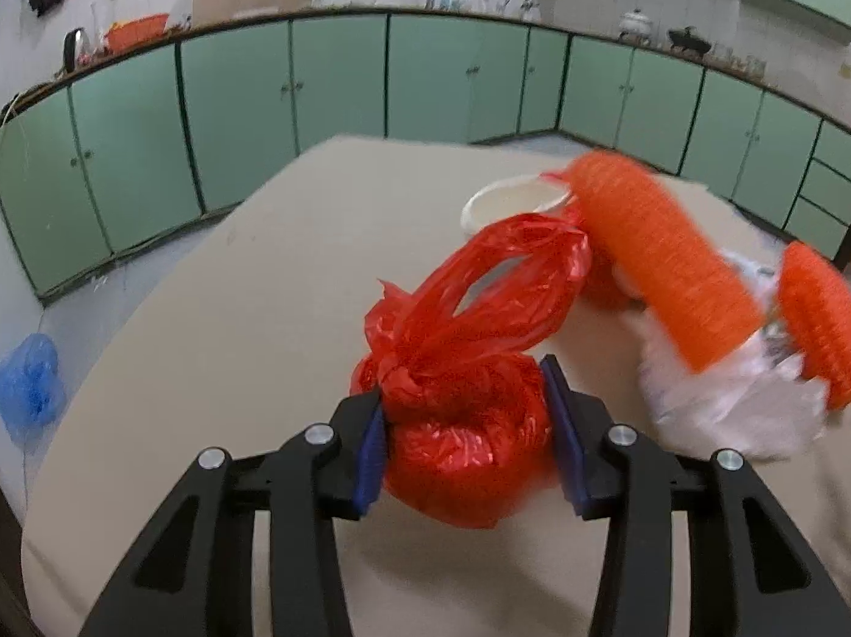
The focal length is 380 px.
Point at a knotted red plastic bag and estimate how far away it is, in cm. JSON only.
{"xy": [464, 393], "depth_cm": 9.6}
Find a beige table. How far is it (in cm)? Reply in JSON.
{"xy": [226, 302], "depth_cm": 21.8}
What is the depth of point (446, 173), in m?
0.418
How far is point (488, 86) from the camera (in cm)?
187.2
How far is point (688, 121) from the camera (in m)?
1.784
